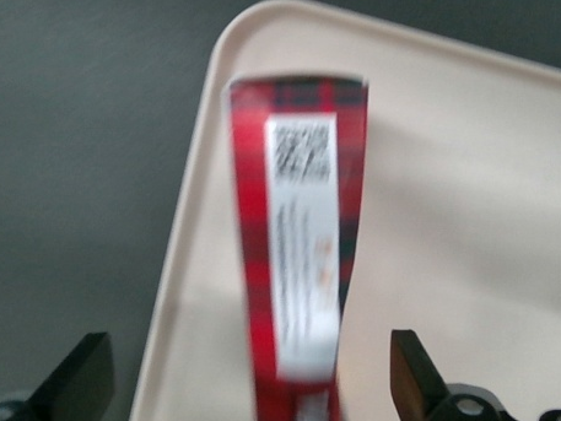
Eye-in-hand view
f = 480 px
Relative to the hand, does the tray @ 516,233 fall on the left or right? Format: JSON Answer: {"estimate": "right"}
How far does the arm still need to advance before the fingertips are even with the tray @ 516,233 (mm)? Format: JSON Answer: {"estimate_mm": 85}
Say whether I should move up or down, in my camera's view, to point at the tray @ 516,233. Format: JSON Answer: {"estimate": "up"}
